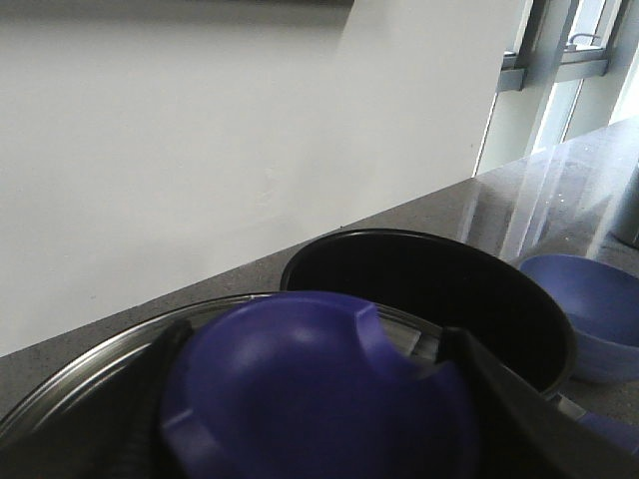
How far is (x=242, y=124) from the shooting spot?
0.474 metres

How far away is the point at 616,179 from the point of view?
0.971 meters

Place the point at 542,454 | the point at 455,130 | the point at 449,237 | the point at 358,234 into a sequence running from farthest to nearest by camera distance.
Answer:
1. the point at 455,130
2. the point at 449,237
3. the point at 358,234
4. the point at 542,454

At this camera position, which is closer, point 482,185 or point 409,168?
point 409,168

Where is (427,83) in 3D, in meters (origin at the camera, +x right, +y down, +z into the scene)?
(0.147, -0.185, 0.672)

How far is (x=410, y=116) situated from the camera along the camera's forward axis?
674mm

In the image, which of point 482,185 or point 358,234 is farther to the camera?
point 482,185

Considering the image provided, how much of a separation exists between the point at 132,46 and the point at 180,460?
36.0cm

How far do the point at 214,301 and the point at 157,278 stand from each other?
10.99 inches

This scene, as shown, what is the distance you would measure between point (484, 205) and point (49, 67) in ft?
2.094

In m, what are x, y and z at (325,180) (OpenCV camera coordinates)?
(0.007, -0.048, 0.599)

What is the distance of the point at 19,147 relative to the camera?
0.344 metres

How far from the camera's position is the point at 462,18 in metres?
0.670

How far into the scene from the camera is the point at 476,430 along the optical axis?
0.082 meters

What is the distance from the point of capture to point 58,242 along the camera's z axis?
39.1cm

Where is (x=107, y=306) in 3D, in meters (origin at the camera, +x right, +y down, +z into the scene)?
(-0.192, 0.079, 0.448)

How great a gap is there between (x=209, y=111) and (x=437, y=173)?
46.0cm

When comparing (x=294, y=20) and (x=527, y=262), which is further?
(x=527, y=262)

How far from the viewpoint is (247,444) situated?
0.084 meters

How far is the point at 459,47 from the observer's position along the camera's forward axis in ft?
2.269

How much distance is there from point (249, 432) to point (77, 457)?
31 mm

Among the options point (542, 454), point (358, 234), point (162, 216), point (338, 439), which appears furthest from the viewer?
point (162, 216)

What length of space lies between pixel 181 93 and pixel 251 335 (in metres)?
0.355
